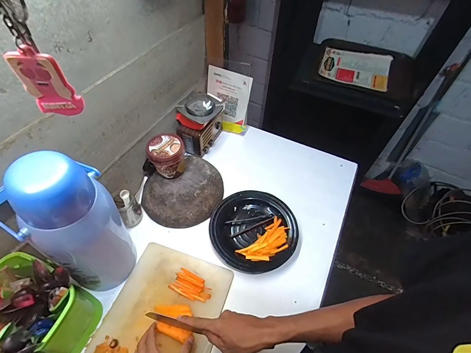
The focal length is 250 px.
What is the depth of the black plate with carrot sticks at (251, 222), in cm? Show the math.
Endpoints: (208, 231), (298, 231)
True size ≈ 24.0 cm
Size in the image = 298 - 208 = 90 px
Depth = focal length · true size / size in the image = 250 · 24.0 / 90 = 66.7 cm
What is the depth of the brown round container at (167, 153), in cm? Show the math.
Endpoints: (166, 133), (166, 178)
True size ≈ 12.2 cm
Size in the image = 178 - 133 = 45 px
Depth = focal length · true size / size in the image = 250 · 12.2 / 45 = 67.8 cm
